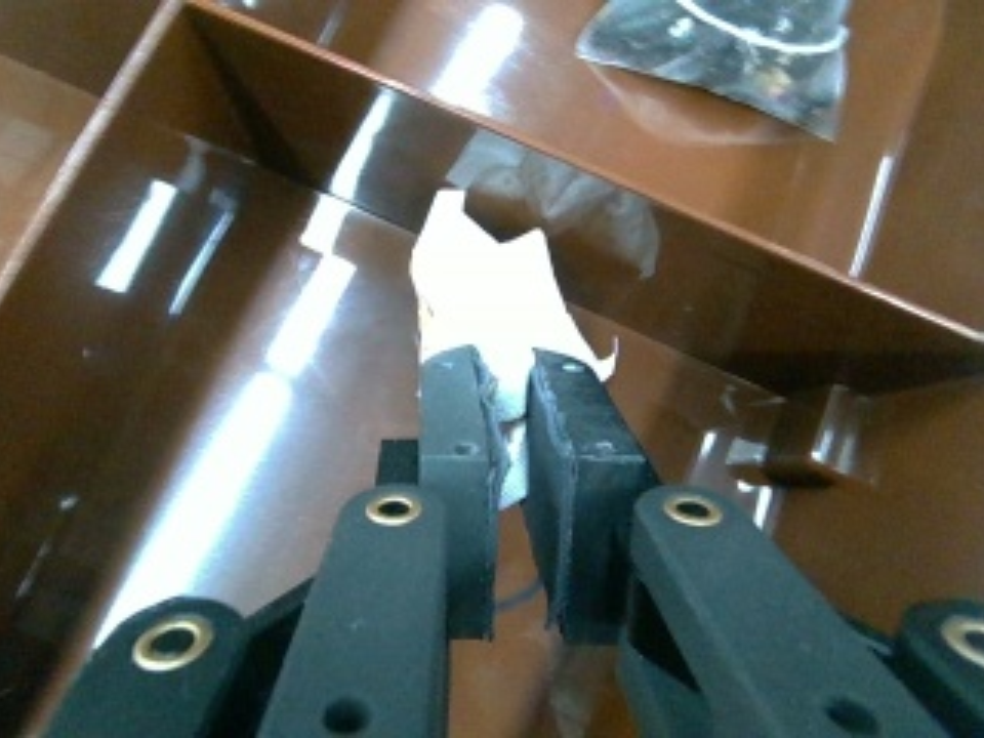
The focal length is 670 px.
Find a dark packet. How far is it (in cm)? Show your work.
Position in the image: (727, 47)
Endpoints: (579, 53), (843, 71)
Size in the image = √((843 - 579)² + (71 - 53)²) = 265 px
Actual size ≈ 5.2 cm
Depth = focal length × actual size / size in the image = 670 × 5.2 / 265 = 13.1 cm
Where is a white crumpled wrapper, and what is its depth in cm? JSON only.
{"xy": [490, 284], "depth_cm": 10.0}
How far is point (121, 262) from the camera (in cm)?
10.5
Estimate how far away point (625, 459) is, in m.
0.075
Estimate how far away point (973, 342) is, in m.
0.085
